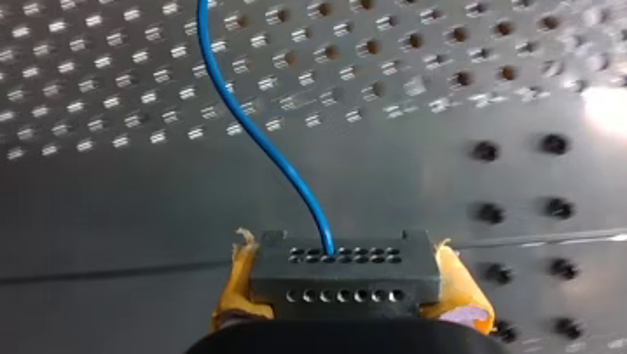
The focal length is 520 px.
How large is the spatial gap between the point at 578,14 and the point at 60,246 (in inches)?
11.02

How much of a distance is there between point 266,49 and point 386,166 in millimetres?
80

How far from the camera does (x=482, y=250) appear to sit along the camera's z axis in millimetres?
251

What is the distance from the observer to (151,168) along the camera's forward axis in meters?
0.272

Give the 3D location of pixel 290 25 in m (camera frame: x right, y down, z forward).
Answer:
(-0.010, -0.071, 0.249)

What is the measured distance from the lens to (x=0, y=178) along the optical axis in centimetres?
28.7

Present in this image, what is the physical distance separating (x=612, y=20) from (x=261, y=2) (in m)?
0.156

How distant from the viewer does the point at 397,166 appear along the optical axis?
0.251 m

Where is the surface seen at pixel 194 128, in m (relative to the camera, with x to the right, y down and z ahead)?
(-0.059, -0.024, 0.265)

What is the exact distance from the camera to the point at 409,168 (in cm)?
25.0

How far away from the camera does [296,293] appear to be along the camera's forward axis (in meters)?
0.110

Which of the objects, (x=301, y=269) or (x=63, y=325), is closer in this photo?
(x=301, y=269)

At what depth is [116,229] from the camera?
0.281 metres

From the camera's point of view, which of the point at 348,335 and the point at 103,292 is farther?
the point at 103,292

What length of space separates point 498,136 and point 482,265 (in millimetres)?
63

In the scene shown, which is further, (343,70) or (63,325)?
(63,325)

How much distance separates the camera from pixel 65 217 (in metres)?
0.284
